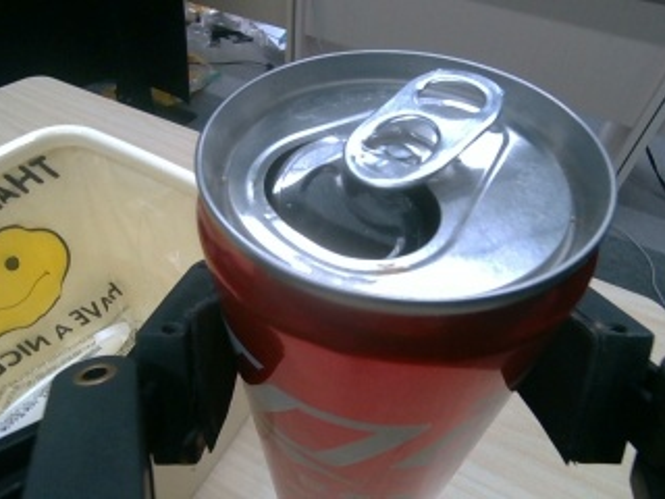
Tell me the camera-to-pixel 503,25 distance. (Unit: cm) 133.2
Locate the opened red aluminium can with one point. 387,312
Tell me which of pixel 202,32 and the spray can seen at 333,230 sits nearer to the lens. Not visible
